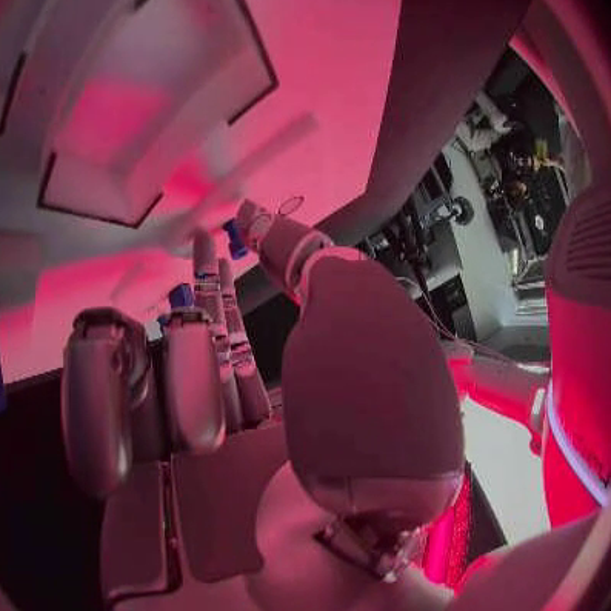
Q: Of the surface at (x=416, y=173) and the surface at (x=193, y=200), which is a longer way from the camera?
A) the surface at (x=193, y=200)
B) the surface at (x=416, y=173)
A: B)
Q: How much distance separates the camera from the surface at (x=359, y=108)?
A) 0.100m
B) 0.056m
A: A)
Q: Is distance camera to the surface at (x=416, y=268) smaller than 1.4m?
A) No
B) Yes
A: B)
Q: Could you work out the distance between the surface at (x=416, y=268) and the surface at (x=360, y=153)?
A) 0.535m
B) 0.202m
C) 0.329m
D) 0.870m
A: A)
